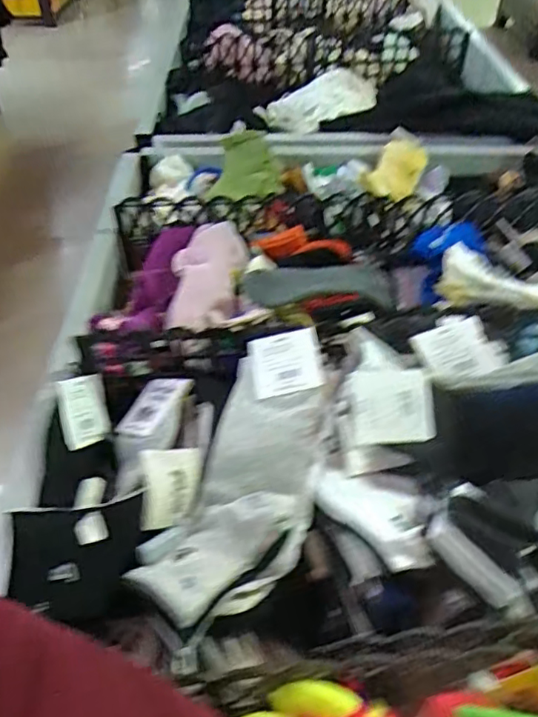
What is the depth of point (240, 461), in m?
0.488
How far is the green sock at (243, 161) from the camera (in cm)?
93.9
